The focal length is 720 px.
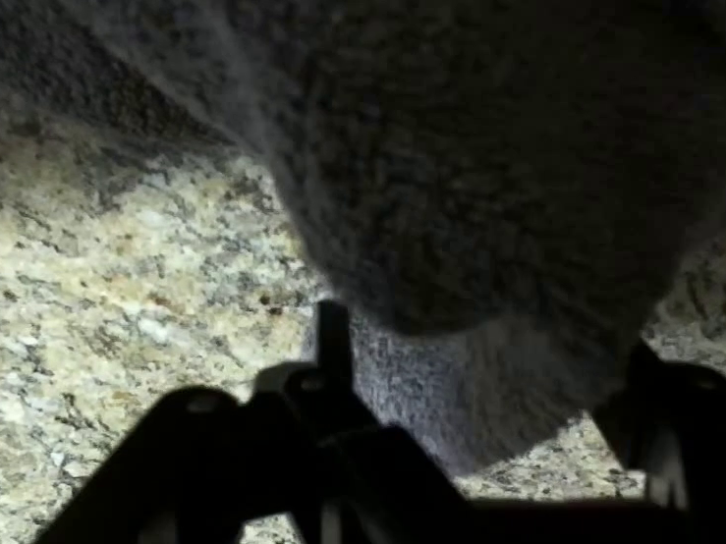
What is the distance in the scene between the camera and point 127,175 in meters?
0.23

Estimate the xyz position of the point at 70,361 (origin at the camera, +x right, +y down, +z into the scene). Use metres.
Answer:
(-0.113, 0.035, 0.273)

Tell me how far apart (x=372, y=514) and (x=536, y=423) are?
71 millimetres

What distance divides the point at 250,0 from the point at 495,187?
0.04 m

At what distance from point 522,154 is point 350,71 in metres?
0.03

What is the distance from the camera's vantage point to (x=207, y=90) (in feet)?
0.42

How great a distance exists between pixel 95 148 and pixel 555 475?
0.21 metres

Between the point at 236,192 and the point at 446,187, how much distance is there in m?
0.14

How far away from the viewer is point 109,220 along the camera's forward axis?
24.0cm

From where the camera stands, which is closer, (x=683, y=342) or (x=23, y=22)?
(x=23, y=22)

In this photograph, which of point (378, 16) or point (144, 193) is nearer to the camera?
point (378, 16)

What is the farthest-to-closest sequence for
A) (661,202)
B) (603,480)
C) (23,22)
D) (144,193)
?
(603,480) → (144,193) → (23,22) → (661,202)

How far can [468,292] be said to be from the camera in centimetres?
10.8

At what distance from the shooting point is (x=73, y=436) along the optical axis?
0.29 metres

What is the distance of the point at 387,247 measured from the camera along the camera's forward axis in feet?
0.34

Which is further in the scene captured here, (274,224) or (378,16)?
(274,224)

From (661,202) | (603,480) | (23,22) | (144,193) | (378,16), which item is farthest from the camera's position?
(603,480)

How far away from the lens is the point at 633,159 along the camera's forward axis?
0.384 feet

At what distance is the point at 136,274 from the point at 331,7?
0.17 meters

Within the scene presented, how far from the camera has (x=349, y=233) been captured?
0.11 metres

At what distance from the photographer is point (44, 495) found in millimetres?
314

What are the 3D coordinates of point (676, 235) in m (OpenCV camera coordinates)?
(0.052, -0.006, 0.121)

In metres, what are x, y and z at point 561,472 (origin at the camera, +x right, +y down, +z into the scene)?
(0.077, 0.079, 0.284)
